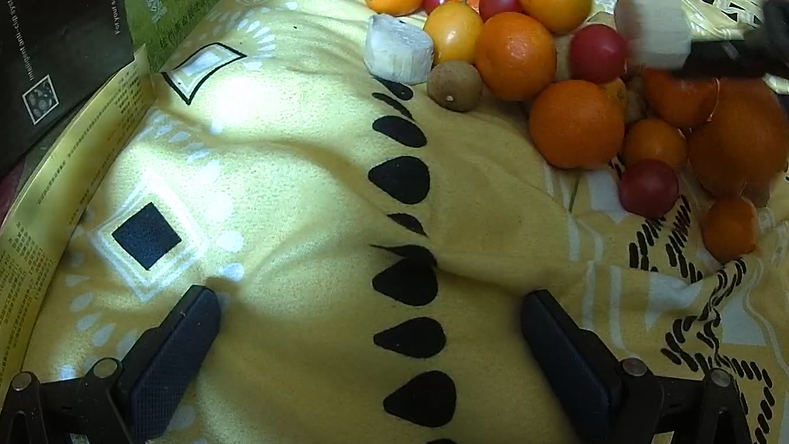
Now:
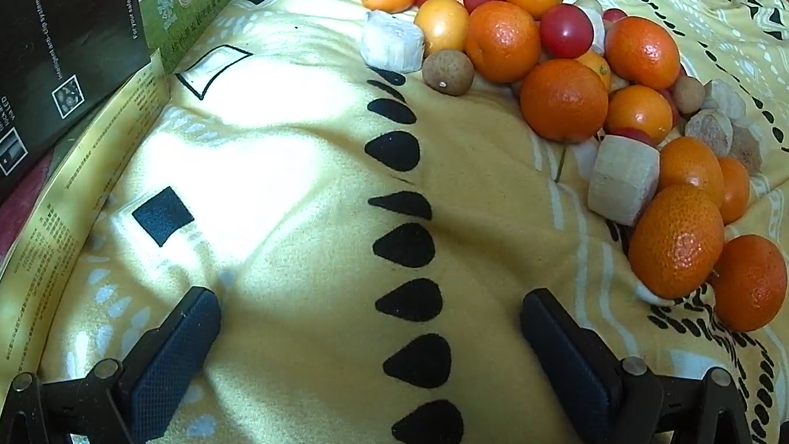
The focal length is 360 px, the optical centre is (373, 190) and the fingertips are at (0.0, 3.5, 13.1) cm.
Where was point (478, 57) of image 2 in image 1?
[487, 70]
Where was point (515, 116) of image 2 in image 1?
[525, 138]
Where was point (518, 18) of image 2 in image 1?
[534, 32]
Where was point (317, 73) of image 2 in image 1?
[317, 81]
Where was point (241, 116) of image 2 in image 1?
[231, 126]
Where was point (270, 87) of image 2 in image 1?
[264, 95]
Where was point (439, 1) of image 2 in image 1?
[452, 7]
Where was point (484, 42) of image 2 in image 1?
[495, 55]
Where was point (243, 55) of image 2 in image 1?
[236, 56]
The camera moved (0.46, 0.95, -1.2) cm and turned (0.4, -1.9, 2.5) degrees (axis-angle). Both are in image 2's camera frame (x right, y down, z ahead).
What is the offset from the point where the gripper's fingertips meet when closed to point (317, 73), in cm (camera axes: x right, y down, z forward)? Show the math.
In image 1: (317, 81)
Lens distortion: too large to triangulate
Depth by eye ~ 14.1 cm
Right of the camera ~ -2.3 cm
Down from the camera ~ -4.8 cm
Offset = (right, down, depth) - fingertips = (-2.3, -4.8, 14.1) - (0.0, 3.5, 13.1) = (-2.3, -8.3, 1.0) cm
Between the fingers? no
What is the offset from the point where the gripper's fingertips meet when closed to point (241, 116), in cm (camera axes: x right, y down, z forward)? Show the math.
In image 1: (231, 126)
Lens distortion: too large to triangulate
Depth by eye ~ 14.1 cm
Right of the camera ~ -5.5 cm
Down from the camera ~ -3.1 cm
Offset = (right, down, depth) - fingertips = (-5.5, -3.1, 14.1) - (0.0, 3.5, 13.1) = (-5.5, -6.6, 1.0) cm
Between the fingers? no
